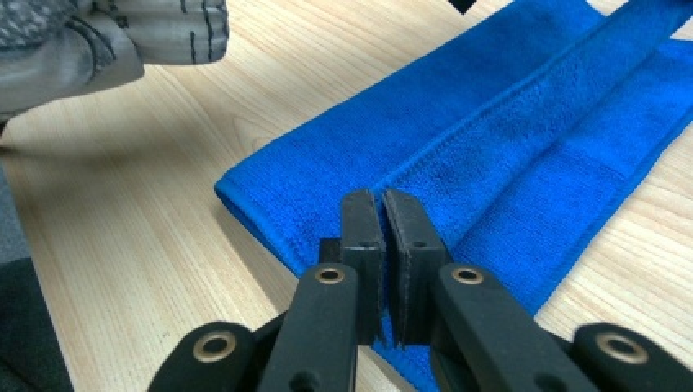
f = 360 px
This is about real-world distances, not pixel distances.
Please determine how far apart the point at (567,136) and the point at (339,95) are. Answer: 0.141 m
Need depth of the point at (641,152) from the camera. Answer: 0.190 m
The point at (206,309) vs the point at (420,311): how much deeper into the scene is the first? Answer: 0.080 m
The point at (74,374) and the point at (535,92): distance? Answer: 0.263 m
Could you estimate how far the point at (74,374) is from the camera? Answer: 0.144 m
